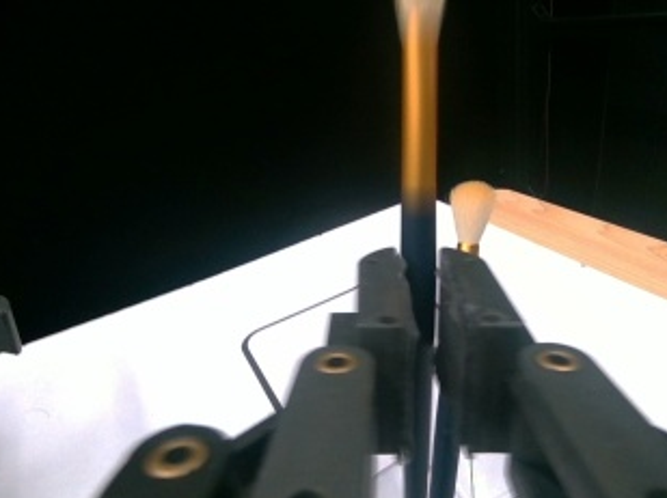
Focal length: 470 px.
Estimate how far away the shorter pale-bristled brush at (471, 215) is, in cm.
14.4
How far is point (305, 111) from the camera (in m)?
1.05
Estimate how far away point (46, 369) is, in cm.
32.5
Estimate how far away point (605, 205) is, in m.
1.43
